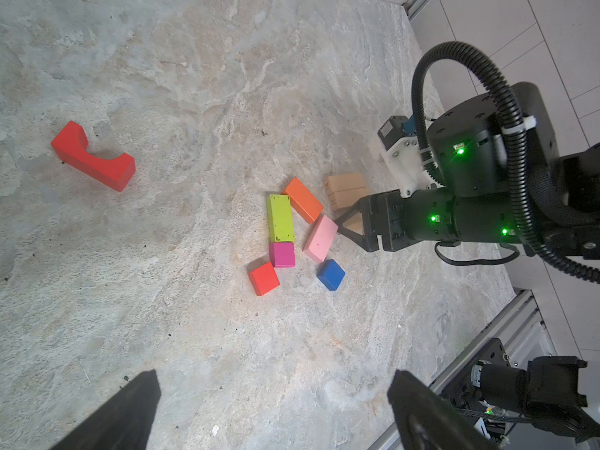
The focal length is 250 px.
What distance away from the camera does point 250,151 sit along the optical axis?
350 millimetres

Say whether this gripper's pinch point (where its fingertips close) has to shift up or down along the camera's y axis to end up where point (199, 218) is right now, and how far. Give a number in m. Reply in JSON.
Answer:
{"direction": "up", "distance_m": 0.063}

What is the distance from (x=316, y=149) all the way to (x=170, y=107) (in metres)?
0.218

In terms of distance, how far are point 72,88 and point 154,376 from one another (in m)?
0.319

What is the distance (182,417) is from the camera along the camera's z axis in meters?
0.233

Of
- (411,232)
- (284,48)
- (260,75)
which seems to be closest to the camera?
(411,232)

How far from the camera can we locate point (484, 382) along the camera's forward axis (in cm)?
44.9

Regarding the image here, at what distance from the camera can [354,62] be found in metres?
0.526

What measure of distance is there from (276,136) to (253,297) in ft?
0.731

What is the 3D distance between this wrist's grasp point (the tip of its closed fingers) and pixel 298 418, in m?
0.263

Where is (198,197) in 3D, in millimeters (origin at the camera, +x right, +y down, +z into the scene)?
(-124, -30, 295)

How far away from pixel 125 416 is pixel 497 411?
0.619 m

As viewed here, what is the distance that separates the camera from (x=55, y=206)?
221mm

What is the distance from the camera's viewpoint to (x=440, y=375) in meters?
0.444

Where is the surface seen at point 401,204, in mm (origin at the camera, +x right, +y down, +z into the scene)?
(120, -22, 321)

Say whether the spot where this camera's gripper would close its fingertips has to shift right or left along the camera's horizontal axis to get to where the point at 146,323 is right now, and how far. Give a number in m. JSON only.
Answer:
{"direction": "left", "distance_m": 0.146}

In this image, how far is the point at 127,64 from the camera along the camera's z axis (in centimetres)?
29.1

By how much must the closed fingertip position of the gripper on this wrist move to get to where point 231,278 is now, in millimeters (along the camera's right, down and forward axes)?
(-73, 5, 203)

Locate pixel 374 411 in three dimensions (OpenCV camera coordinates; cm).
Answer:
(10.4, 24.7, 35.5)

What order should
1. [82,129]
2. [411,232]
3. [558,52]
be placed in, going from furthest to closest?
[558,52]
[411,232]
[82,129]

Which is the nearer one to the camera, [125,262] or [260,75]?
[125,262]

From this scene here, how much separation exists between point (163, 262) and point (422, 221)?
0.291 meters

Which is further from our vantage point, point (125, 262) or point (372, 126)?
point (372, 126)

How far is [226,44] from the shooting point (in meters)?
0.374

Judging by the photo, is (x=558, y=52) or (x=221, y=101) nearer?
(x=221, y=101)

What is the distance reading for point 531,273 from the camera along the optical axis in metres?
0.662

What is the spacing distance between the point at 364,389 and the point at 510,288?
48.6cm
